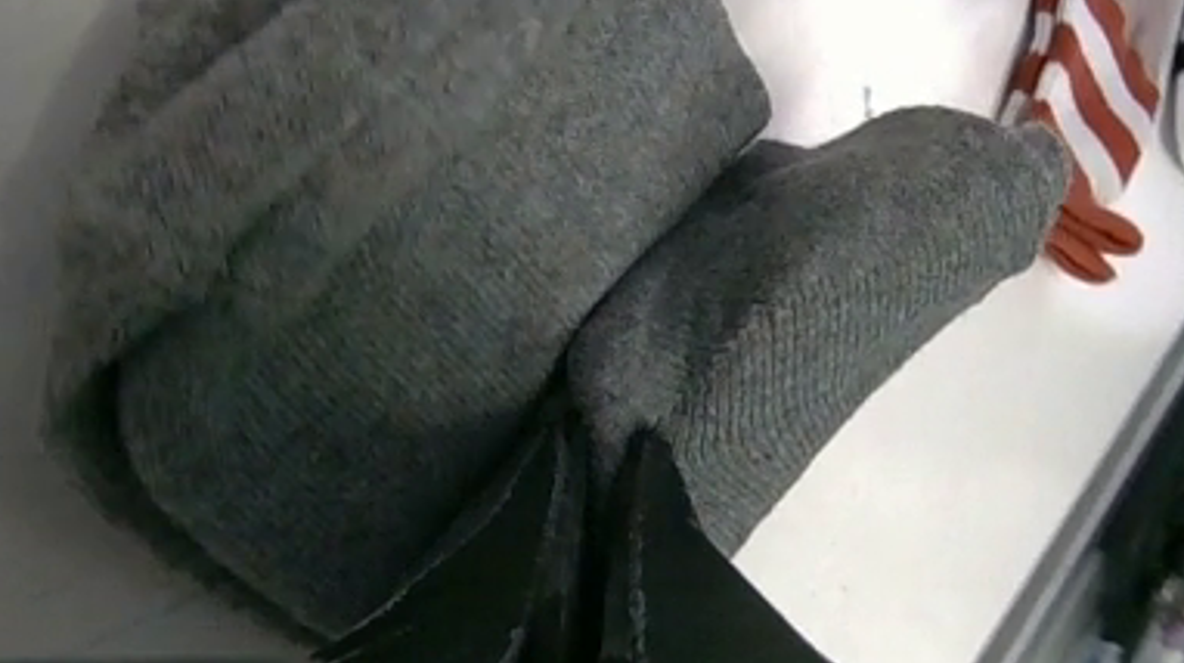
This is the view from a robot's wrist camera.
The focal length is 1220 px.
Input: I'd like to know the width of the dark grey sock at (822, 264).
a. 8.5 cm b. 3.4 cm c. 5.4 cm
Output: b. 3.4 cm
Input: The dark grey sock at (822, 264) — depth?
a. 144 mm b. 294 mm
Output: a. 144 mm
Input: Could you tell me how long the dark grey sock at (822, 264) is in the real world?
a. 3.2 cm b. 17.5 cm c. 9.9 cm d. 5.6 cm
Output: d. 5.6 cm
